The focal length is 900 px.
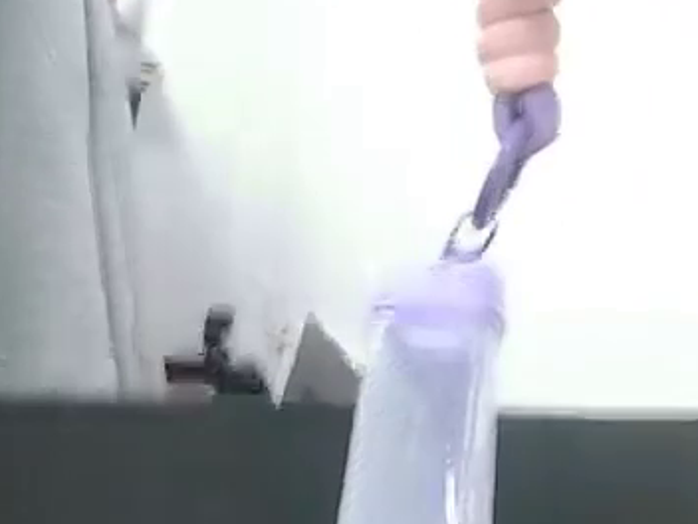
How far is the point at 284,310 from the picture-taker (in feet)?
5.679

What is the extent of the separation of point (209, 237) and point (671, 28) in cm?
113.4

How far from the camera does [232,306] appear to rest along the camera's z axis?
190.8cm

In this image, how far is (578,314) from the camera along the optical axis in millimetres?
1024

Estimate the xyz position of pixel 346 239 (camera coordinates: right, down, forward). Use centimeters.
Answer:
(-0.5, -3.8, 153.2)

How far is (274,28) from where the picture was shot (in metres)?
1.735

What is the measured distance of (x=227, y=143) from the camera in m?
1.825

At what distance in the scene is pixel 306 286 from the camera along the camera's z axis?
1.649 m

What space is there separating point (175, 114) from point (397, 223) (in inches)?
25.09

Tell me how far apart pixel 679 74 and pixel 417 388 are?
2.982 feet

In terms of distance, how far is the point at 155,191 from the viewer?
6.061 ft

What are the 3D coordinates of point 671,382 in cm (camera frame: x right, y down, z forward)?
(32.6, 12.1, 90.1)

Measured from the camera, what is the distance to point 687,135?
3.012 ft

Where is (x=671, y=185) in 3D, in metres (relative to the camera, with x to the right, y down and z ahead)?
(0.331, -0.078, 0.927)

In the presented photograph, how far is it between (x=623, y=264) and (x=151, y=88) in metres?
1.123

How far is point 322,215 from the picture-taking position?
1.618m
